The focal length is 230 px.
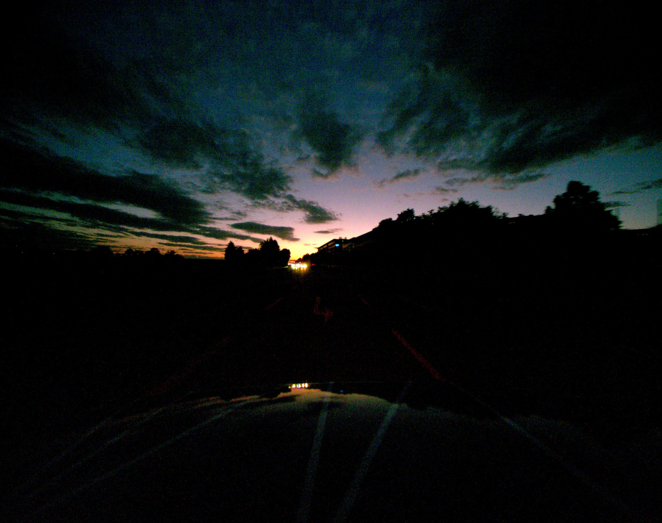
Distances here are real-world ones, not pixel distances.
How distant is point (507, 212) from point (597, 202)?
16.6m

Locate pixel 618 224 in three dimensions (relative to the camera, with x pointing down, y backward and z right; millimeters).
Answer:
(-4465, -26571, 32766)

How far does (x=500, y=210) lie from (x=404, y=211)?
78.0ft

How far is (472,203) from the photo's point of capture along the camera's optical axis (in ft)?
96.1

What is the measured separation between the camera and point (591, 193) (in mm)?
29275

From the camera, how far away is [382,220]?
56.1 metres

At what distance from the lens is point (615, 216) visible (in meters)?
29.1

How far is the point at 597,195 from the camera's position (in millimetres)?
30309

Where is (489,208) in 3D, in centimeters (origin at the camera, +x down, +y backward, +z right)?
(-644, -2707, 1831)

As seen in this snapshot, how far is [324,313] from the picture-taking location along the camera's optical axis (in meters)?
7.78

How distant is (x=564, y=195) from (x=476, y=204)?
12.0 m

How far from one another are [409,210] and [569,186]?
23.5 meters

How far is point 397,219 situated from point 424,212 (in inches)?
297

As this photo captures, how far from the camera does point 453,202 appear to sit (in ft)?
107

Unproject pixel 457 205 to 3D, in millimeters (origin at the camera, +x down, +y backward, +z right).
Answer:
(-8080, -32241, 17391)

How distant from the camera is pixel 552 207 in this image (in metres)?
32.3

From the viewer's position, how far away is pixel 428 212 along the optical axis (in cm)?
4110
